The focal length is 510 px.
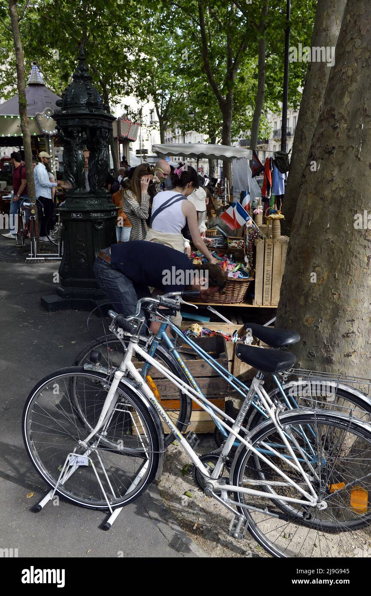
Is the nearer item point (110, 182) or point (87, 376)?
point (87, 376)

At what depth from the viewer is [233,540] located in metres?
2.96

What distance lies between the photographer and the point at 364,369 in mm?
3168

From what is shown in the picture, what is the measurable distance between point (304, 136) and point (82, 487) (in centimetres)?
657

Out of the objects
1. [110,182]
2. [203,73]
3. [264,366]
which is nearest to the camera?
[264,366]

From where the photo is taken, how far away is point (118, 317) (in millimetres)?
2934

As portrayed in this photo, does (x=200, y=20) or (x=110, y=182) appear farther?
(x=200, y=20)

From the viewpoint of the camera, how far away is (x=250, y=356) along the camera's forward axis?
8.69ft

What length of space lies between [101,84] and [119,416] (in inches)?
947

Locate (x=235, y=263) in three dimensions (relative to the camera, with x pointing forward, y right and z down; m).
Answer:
(5.82, 0.58, -0.40)

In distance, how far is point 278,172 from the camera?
853 cm

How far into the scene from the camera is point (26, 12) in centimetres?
1569

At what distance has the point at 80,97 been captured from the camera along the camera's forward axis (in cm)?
663

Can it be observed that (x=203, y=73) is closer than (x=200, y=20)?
No

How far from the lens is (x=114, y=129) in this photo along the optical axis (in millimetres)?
22469

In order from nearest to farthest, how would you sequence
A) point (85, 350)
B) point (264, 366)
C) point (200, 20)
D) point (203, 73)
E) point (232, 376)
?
1. point (264, 366)
2. point (232, 376)
3. point (85, 350)
4. point (200, 20)
5. point (203, 73)

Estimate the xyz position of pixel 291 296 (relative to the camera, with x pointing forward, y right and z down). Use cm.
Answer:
(336, 70, -1)

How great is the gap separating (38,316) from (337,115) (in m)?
4.97

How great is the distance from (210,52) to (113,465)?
843 inches

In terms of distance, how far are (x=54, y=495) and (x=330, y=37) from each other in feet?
24.5

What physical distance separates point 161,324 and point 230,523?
4.21 feet

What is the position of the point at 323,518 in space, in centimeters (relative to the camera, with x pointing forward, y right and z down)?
(298, 81, 130)

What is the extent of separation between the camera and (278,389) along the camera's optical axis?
2777 mm
